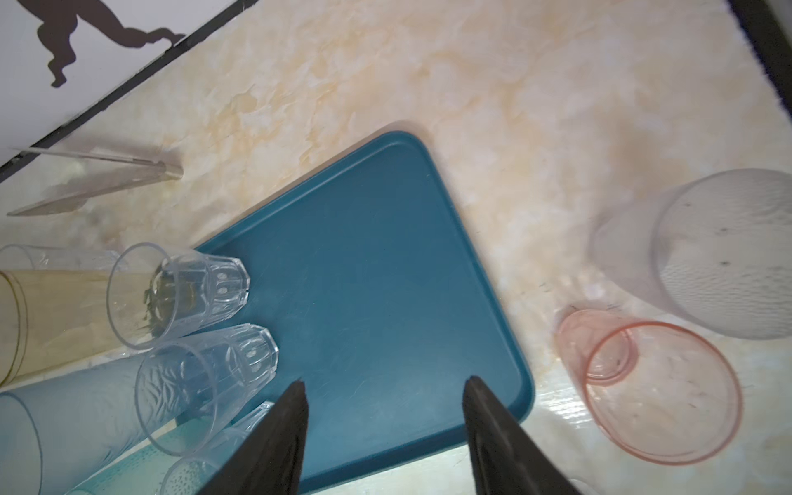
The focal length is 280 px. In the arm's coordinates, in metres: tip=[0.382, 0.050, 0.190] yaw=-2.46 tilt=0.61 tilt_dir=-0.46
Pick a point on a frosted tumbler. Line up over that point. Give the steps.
Frosted tumbler: pixel (697, 248)
Spot straight below the gripper: (434, 308)
Gap right in the image ≈ 0.137 m
Gap up in the image ≈ 0.047 m
Image right, in the arm's axes = (cos(yaw), sin(yaw)) = (cos(-2.46), sin(-2.46)) = (-0.777, -0.630)
Image up, in the arm's axes = (-sin(yaw), cos(yaw)) = (0.630, -0.777)
Move = gap right × image right + gap up × image up = 0.137 × (-0.777, -0.630) + 0.047 × (0.630, -0.777) = (-0.077, -0.123) m
Target = tip + move = (0.382, 0.050) + (-0.077, -0.123) = (0.305, -0.073) m
Distance to move = √((-0.077)² + (-0.123)²) = 0.145 m
Lined up before moving (within 0.02 m)? 0.145 ≥ 0.02, so no
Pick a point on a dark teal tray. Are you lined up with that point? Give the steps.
Dark teal tray: pixel (372, 300)
Spot straight below the gripper: (434, 308)
Gap right in the image ≈ -0.060 m
Gap up in the image ≈ 0.006 m
Image right, in the arm's axes = (cos(yaw), sin(yaw)) = (cos(-2.46), sin(-2.46)) = (-0.777, -0.630)
Image up, in the arm's axes = (-sin(yaw), cos(yaw)) = (0.630, -0.777)
Move = gap right × image right + gap up × image up = -0.060 × (-0.777, -0.630) + 0.006 × (0.630, -0.777) = (0.050, 0.033) m
Target = tip + move = (0.382, 0.050) + (0.050, 0.033) = (0.432, 0.083) m
Distance to move = √(0.050² + 0.033²) = 0.060 m
Lined up (within 0.02 m)? 0.060 ≥ 0.02, so no
